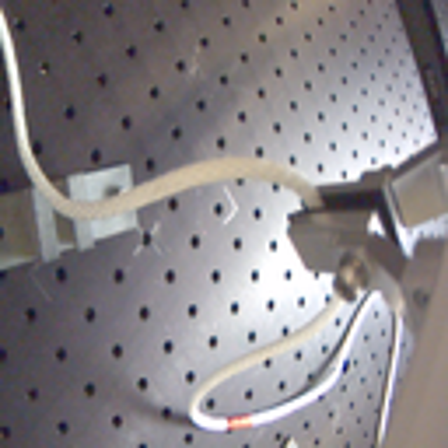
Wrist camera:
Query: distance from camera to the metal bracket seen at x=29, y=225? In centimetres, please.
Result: 18.1 cm.
